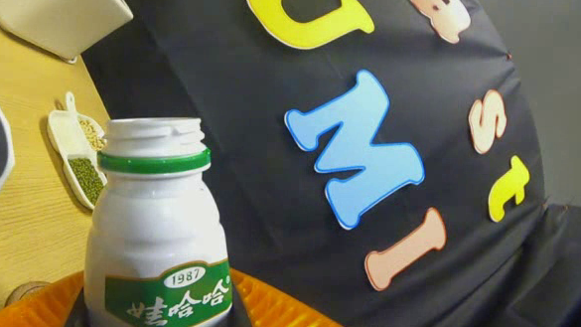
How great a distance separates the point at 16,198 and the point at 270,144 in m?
0.552

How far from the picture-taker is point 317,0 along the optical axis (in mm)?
702

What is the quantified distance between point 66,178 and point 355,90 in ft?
2.085

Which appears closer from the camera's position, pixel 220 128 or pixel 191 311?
pixel 191 311

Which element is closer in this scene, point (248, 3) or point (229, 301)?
point (229, 301)

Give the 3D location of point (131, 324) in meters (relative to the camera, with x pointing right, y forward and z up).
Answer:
(-0.046, 0.086, -0.062)

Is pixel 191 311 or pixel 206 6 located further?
pixel 206 6

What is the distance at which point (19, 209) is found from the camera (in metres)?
0.191

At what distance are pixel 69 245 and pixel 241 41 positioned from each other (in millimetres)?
606

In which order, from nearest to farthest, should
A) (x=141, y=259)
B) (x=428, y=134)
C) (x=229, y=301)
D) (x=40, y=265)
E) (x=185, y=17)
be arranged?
1. (x=141, y=259)
2. (x=229, y=301)
3. (x=40, y=265)
4. (x=185, y=17)
5. (x=428, y=134)

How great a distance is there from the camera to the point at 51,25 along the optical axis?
1.030 ft

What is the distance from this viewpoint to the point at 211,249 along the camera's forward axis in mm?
101

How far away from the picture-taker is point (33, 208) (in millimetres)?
209

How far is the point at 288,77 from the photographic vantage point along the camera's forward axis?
0.705 metres

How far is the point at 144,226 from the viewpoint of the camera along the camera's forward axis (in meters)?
0.087

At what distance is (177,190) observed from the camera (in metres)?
0.093

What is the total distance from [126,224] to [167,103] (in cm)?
63.3

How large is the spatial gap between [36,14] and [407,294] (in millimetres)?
1091

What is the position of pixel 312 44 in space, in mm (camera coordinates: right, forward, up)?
(68, 709, 305)

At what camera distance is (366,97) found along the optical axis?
746mm

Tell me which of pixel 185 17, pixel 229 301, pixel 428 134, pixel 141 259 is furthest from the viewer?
pixel 428 134

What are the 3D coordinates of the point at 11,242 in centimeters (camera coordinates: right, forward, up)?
(-18.9, 16.2, -7.1)

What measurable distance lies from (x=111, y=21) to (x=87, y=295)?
0.470m
